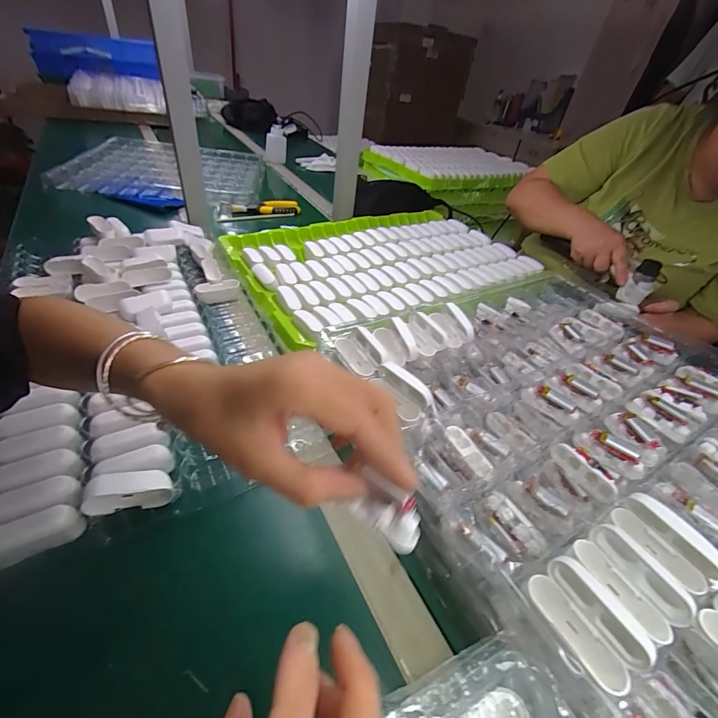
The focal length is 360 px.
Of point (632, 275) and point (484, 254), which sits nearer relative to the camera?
point (632, 275)

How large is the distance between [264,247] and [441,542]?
58.4cm

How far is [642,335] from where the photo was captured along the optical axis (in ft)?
1.621

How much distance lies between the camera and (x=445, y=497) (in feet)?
1.077

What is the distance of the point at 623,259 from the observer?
0.650 metres

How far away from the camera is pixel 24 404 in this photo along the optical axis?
359 millimetres

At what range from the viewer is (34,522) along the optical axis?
0.915ft

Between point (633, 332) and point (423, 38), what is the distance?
2321 millimetres

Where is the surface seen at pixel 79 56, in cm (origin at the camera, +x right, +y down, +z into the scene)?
(-120.8, -130.8, 154.3)

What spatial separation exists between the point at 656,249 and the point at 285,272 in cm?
72.9

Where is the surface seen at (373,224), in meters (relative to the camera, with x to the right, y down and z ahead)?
(0.034, -0.311, 0.827)

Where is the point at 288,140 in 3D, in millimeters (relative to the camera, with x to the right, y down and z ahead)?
(-246, -760, 1243)

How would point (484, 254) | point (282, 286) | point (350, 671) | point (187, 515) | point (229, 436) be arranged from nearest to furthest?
point (350, 671), point (229, 436), point (187, 515), point (282, 286), point (484, 254)

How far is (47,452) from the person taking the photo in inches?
12.85

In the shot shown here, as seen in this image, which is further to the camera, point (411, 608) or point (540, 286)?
point (540, 286)

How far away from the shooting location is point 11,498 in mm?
296

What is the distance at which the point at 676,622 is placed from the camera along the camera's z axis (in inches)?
8.98

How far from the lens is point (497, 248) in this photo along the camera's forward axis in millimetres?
800

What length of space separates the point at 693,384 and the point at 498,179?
959 millimetres

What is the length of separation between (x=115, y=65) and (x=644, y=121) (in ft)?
7.059

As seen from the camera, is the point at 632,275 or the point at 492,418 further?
the point at 632,275

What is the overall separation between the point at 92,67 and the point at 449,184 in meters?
1.673

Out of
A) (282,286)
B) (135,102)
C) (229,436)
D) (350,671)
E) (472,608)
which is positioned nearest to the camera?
(350,671)
